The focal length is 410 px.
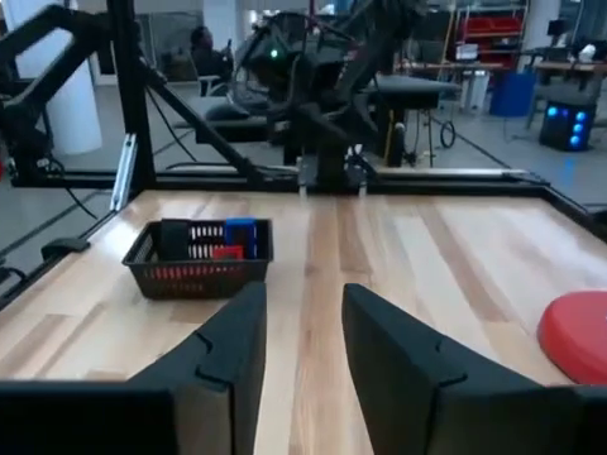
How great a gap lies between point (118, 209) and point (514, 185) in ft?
2.300

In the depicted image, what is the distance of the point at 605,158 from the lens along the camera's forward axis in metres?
4.515

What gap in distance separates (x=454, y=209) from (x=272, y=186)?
0.317 metres

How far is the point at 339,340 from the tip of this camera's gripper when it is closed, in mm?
291

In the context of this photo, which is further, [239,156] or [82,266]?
[239,156]

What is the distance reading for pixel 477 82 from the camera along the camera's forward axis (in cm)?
566.7

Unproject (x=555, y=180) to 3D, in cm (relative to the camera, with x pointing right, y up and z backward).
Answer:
(223.5, 42.2, -385.4)

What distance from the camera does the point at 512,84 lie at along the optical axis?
5.603 m

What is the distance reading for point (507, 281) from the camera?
1.615 feet

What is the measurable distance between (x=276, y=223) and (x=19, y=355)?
37.9 centimetres

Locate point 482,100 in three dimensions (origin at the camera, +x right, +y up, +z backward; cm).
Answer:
(240.5, 172.0, -578.4)

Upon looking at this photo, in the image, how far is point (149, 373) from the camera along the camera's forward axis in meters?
0.060

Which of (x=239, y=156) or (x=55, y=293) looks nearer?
(x=55, y=293)

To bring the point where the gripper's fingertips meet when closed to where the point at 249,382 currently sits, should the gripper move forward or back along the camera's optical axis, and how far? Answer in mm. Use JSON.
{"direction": "back", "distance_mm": 35}

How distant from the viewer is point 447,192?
767mm

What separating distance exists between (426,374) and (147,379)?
0.041 metres

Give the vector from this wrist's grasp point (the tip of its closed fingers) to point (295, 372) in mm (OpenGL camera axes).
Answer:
(-8, -102, -235)

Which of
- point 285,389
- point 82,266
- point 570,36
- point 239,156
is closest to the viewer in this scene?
point 285,389

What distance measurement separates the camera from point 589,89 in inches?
201.27

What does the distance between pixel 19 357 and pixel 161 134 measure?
0.653 metres

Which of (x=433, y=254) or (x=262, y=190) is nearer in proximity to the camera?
(x=433, y=254)

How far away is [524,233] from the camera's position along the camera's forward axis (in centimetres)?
61.6

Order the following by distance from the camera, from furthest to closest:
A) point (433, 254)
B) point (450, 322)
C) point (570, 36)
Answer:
point (570, 36), point (433, 254), point (450, 322)

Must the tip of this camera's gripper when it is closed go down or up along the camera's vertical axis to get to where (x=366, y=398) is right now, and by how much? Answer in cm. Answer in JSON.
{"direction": "down", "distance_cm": 1.7}

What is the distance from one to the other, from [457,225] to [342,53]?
0.304 m

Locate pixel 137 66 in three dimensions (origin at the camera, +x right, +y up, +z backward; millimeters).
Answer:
(-287, 279, -685)

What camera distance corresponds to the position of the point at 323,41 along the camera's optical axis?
23.04 inches
